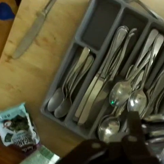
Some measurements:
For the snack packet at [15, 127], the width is 9.0 cm.
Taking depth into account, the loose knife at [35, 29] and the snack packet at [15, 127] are 24.1 cm apart.
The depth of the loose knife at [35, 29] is 60.1 cm.
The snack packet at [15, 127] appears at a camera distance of 61.0 cm.
